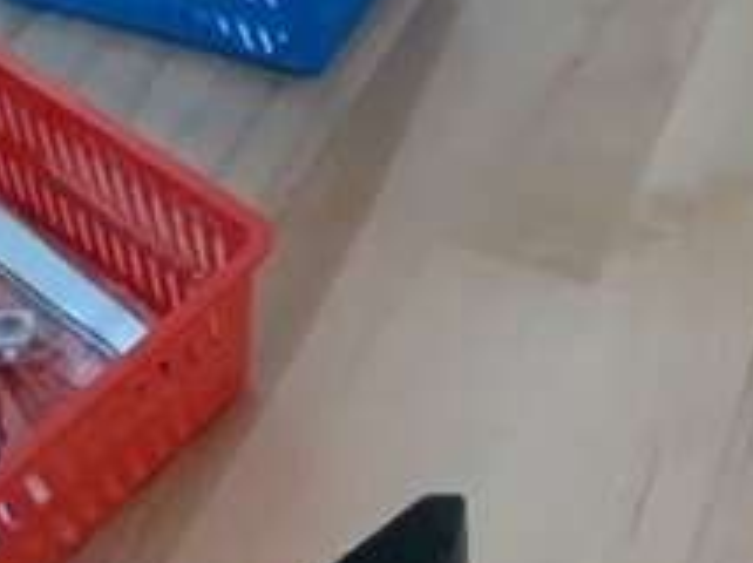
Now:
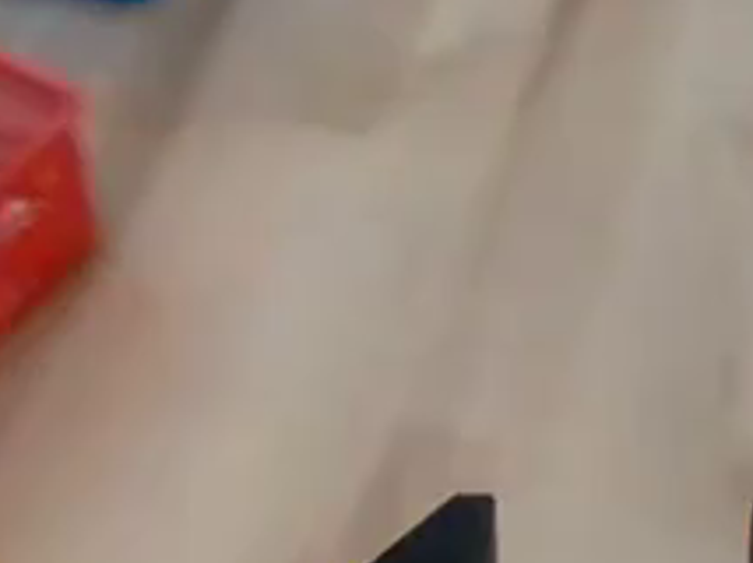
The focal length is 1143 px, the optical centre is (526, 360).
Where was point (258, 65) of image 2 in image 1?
[451, 176]
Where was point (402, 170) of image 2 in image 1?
[633, 338]
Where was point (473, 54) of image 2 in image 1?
[717, 192]
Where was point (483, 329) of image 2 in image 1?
out of view
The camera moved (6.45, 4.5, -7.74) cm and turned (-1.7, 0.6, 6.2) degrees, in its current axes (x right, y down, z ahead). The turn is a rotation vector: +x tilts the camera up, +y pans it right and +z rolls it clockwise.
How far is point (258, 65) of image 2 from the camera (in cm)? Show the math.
In image 1: (451, 176)
Lens distortion: small
Without the rotation = (451, 176) rotated by (1.7, -0.6, -6.2) degrees = (417, 151)
Parallax in x = 417 - 258 = 159 px
Pixels from centre = 417 - 526 = -109 px
Depth = (focal length · move right - pixels from centre · move ahead) / parallax = (1143 · 6.45 - (-109) · (-7.74)) / 159 = (7372.35 - 843.66) / 159 = 6528.69 / 159 = 41.1 cm
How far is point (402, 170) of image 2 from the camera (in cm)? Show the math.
In image 1: (633, 338)
Lens distortion: small
Without the rotation = (633, 338) rotated by (1.7, -0.6, -6.2) degrees = (616, 293)
Parallax in x = 616 - 402 = 214 px
Pixels from centre = 616 - 526 = 90 px
Depth = (focal length · move right - pixels from centre · move ahead) / parallax = (1143 · 6.45 - 90 · (-7.74)) / 214 = (7372.35 - (-696.6)) / 214 = 8068.95 / 214 = 37.7 cm
